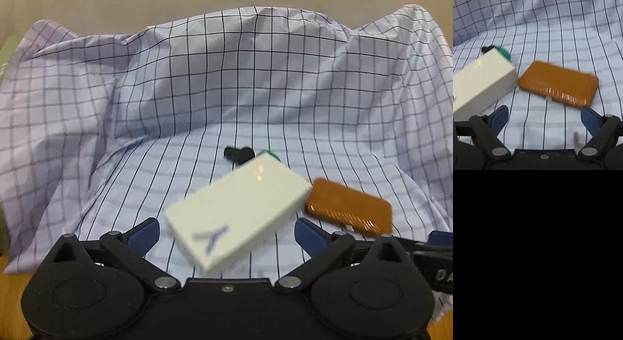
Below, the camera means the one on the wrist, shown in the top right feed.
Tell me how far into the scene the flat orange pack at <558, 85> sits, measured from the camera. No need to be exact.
Approx. 28 centimeters.
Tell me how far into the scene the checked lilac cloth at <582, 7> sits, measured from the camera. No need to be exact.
Approx. 38 centimeters.
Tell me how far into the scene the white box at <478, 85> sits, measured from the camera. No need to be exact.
Approx. 26 centimeters.
